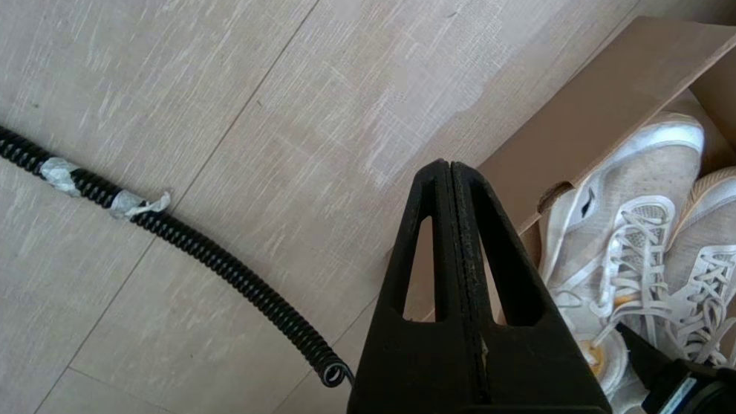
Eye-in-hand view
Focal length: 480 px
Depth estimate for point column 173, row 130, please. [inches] Point column 173, row 130 sits about 15.8 inches away.
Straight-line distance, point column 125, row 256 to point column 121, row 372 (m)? That's roughly 0.129 meters.
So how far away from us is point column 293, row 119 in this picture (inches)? About 15.9 inches.
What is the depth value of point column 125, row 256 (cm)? 44.1 centimeters, roughly.
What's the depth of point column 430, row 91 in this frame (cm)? The depth is 40.5 centimeters.
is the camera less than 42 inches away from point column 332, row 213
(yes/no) yes
